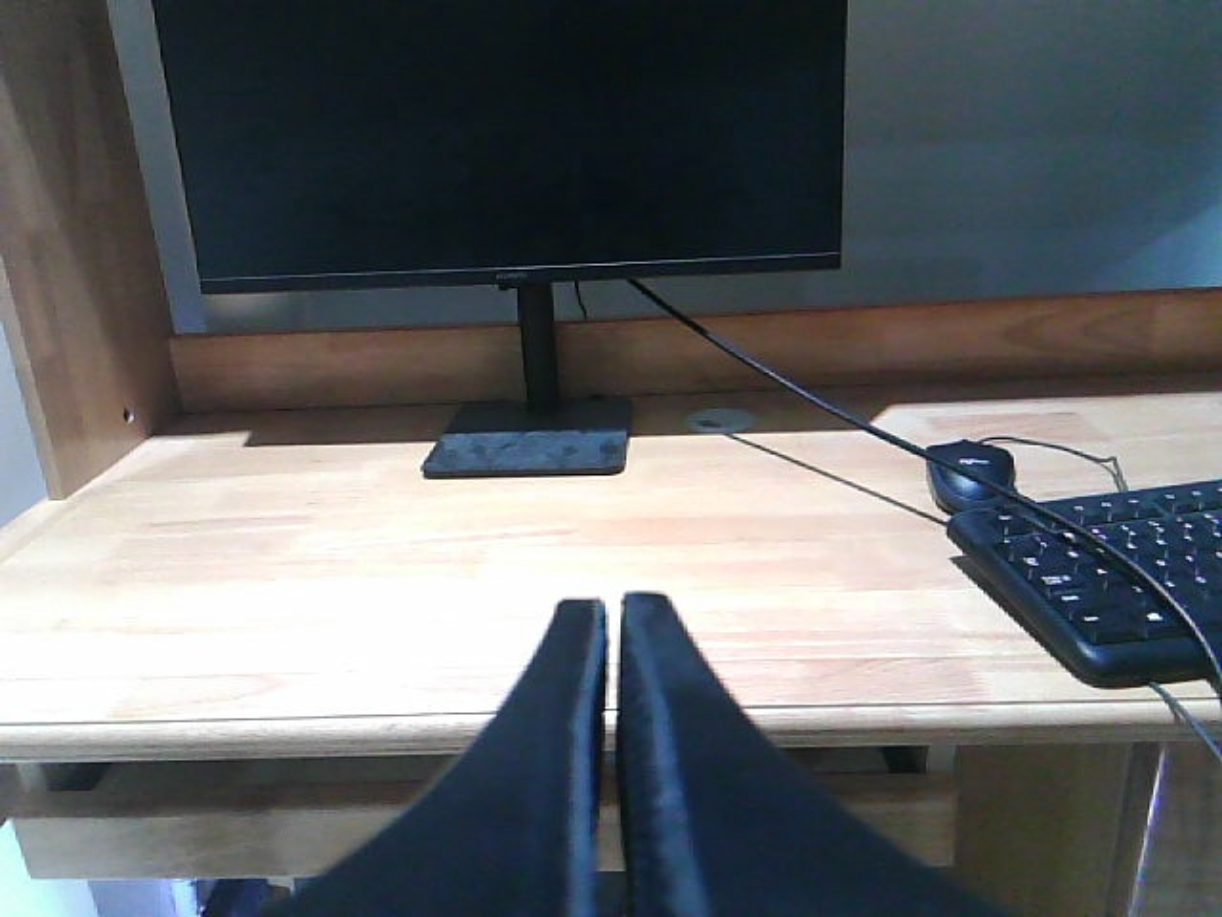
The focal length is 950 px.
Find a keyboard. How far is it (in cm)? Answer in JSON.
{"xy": [1108, 575], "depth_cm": 53.8}
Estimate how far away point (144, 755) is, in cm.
51.0
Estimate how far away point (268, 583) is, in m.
0.641
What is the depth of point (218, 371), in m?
0.978
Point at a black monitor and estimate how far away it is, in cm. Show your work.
Location: (501, 134)
Edges: (193, 239), (841, 239)
Apparent span = 841 − 193 = 648 px
True span ≈ 52.5 cm
Distance from the camera = focal length × true span ÷ apparent span = 950 × 52.5 ÷ 648 = 77.0 cm
